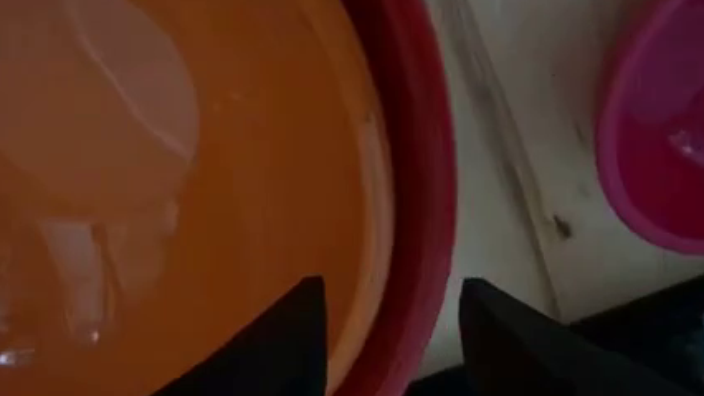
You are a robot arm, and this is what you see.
Q1. camera to the spot at pixel (478, 5) distance pls
Measure in meters.
A1. 0.201

Q2. Tell me if the spot at pixel (489, 30) is nearer to the camera than 0.093 m.
A2. no

Q3. depth from camera for the spot at pixel (5, 205)
Measure in meters.
A3. 0.183

